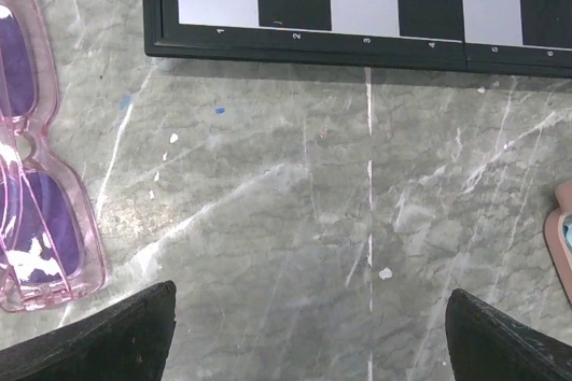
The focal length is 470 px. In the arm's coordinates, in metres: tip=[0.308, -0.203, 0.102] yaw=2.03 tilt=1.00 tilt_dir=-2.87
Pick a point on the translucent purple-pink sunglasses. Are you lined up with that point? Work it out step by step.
Translucent purple-pink sunglasses: at (33, 210)
Where the gripper would land, going straight down: (267, 290)
Error right in the picture ≈ -0.107 m
Error up in the picture ≈ 0.035 m
Picture right, in the arm's axes = (cos(yaw), sin(yaw)) = (cos(2.03), sin(2.03)) = (-0.443, 0.896)
Picture up, in the arm's axes = (-sin(yaw), cos(yaw)) = (-0.896, -0.443)
Move = error right × picture right + error up × picture up = -0.107 × (-0.443, 0.896) + 0.035 × (-0.896, -0.443) = (0.016, -0.111) m
New position = tip + move = (0.308, -0.203) + (0.016, -0.111) = (0.324, -0.314) m
Length of the move = √(0.016² + (-0.111)²) = 0.112 m
Lined up (within 0.02 m)? 0.112 ≥ 0.02, so no
